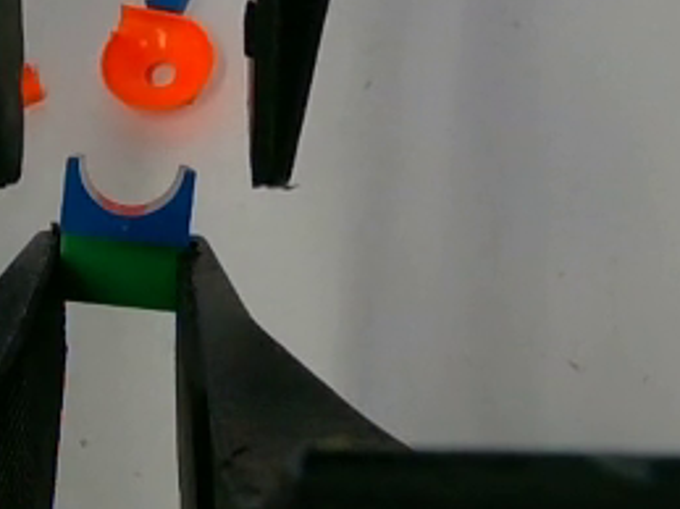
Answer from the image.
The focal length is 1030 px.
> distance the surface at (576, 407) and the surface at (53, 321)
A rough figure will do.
~0.31 m
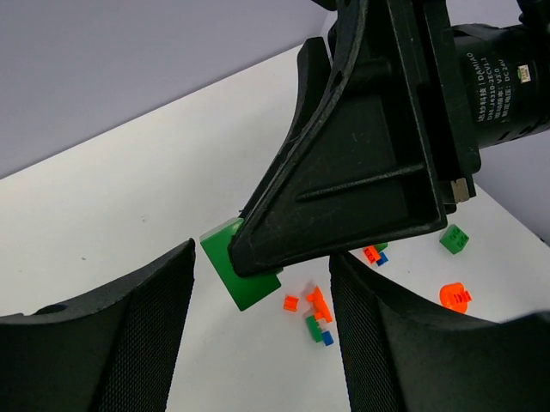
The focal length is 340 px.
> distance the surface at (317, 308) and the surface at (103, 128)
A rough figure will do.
~0.38 m
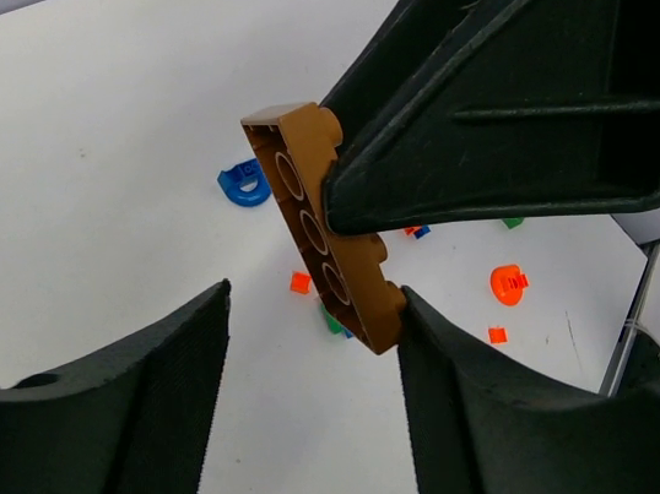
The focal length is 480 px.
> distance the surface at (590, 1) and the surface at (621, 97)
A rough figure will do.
~0.02 m
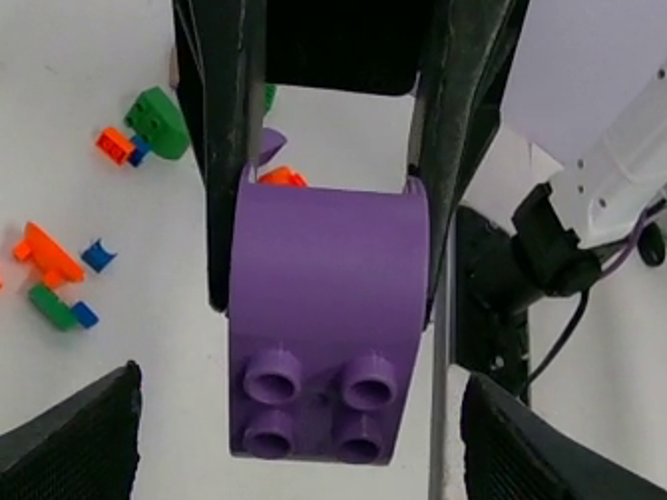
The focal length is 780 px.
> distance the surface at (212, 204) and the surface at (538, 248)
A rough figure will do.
~0.55 m
